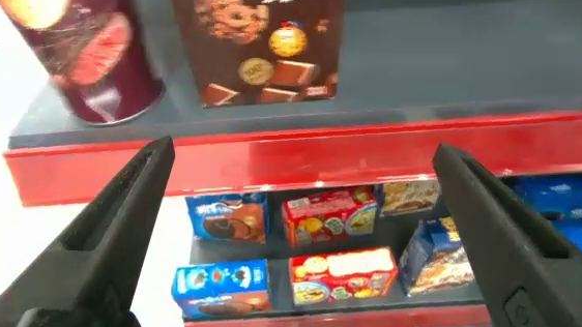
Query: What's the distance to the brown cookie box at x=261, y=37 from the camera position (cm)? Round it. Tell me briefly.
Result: The brown cookie box at x=261, y=37 sits 18 centimetres from the camera.
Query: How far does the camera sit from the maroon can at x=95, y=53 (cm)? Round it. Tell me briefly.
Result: In camera coordinates, the maroon can at x=95, y=53 has a depth of 18 centimetres.
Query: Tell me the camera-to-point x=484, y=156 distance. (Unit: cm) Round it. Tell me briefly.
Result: From the lens, point x=484, y=156 is about 22 centimetres away.
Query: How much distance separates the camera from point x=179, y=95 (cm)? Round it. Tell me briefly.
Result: From the viewpoint of this photo, point x=179, y=95 is 23 centimetres away.
